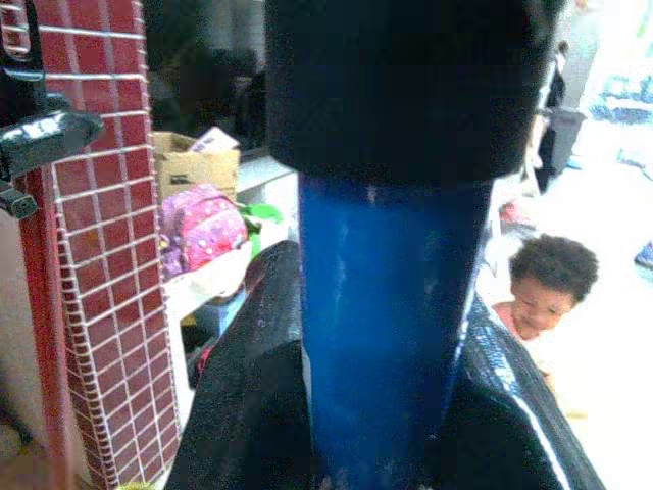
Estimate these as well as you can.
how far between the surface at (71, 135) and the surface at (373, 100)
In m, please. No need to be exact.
0.28 metres
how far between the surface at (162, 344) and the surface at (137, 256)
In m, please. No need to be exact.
0.21 metres
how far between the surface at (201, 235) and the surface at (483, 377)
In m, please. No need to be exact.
0.90 metres
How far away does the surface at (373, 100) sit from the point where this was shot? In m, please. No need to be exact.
It's about 0.05 metres away.
